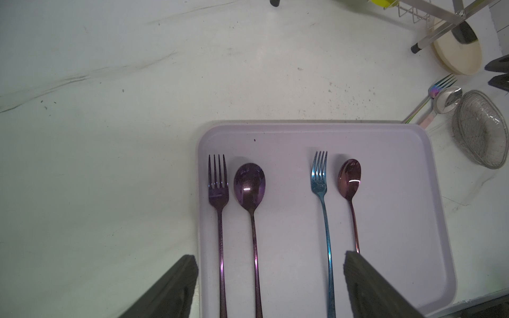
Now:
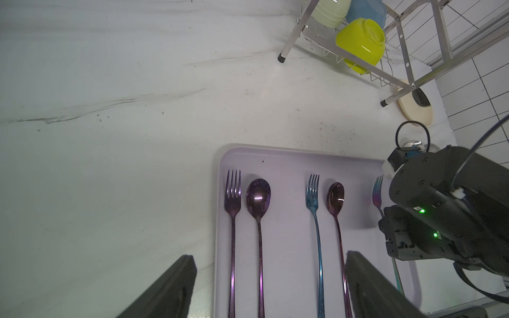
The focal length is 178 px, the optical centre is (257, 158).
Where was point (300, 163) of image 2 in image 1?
[303, 137]
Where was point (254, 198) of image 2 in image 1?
[243, 188]
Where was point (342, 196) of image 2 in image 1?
[358, 176]
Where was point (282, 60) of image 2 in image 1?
[276, 2]
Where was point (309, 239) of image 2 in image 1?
[316, 229]
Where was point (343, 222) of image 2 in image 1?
[359, 205]
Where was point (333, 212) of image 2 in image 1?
[346, 195]
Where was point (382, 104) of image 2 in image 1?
[414, 50]
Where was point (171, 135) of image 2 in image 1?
[136, 118]
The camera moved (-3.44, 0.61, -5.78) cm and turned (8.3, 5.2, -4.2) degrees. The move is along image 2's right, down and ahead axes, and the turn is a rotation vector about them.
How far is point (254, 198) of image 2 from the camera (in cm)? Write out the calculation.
In image 1: (243, 188)
Lens distortion: small
Corrected for the turn = (243, 188) rotated by (-8.3, -5.2, 4.2) degrees = (223, 214)
Parallax in x = 223 - 254 = -31 px
Pixels from centre = 223 - 257 = -34 px
Depth = (focal length * move right - pixels from centre * move ahead) / parallax = (178 * (-3.44) - (-34) * (-5.78)) / (-31) = (-612.32 - 196.52) / (-31) = -808.84 / (-31) = 26.1 cm
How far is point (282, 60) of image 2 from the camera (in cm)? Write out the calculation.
In image 1: (276, 2)
Lens distortion: small, but non-square pixels can throw off triangulation
Depth by eye ≈ 37.8 cm
